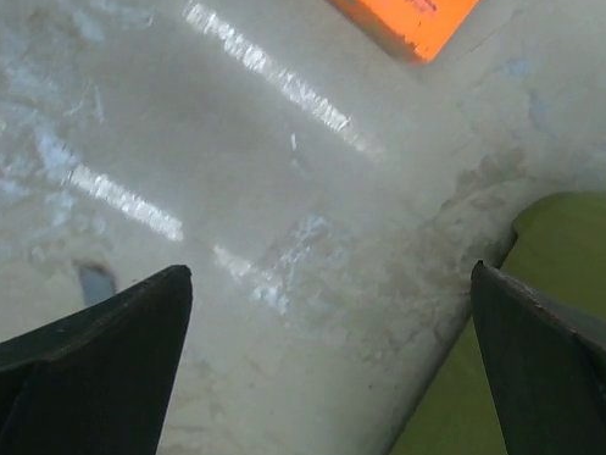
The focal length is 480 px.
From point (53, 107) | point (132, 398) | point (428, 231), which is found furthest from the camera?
point (428, 231)

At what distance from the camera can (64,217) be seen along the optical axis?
294 millimetres

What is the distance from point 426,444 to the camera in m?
0.346

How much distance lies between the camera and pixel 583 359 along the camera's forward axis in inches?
3.13

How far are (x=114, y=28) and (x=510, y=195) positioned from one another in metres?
0.286

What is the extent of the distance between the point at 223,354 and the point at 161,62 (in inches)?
7.82

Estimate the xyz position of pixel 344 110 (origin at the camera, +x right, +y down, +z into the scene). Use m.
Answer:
(0.027, -0.075, 0.306)

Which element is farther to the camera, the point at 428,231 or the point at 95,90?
the point at 428,231

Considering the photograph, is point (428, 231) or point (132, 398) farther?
point (428, 231)

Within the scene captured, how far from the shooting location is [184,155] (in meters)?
0.296

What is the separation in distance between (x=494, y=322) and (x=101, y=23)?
25.2 cm

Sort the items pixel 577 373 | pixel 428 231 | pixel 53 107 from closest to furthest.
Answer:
pixel 577 373 < pixel 53 107 < pixel 428 231

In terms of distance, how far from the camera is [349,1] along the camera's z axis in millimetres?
259

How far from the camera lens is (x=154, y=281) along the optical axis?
130 mm

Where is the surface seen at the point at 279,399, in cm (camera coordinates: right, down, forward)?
(-1.7, 13.1, 37.0)

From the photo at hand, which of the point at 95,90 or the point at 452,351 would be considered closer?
the point at 95,90

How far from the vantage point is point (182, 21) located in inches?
10.66

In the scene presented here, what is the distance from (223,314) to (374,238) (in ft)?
0.386

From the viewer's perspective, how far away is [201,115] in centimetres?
29.0

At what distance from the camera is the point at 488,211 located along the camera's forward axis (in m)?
0.352

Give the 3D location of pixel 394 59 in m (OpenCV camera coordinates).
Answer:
(0.058, -0.107, 0.300)

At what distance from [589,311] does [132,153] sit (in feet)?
0.909

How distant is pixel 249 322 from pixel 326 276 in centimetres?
6.3
